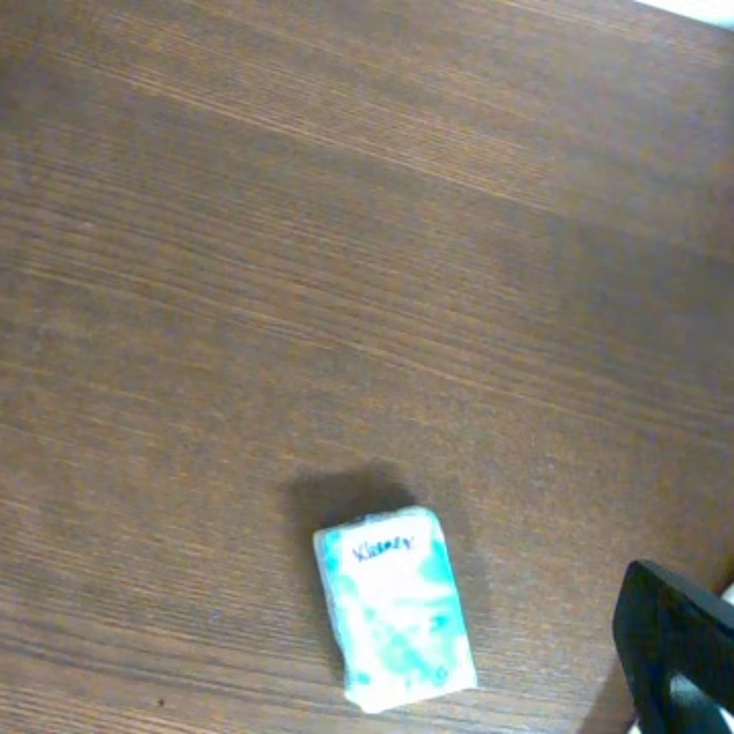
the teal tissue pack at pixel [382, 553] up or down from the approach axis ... Down.
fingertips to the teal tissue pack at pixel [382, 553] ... 19.3 cm.
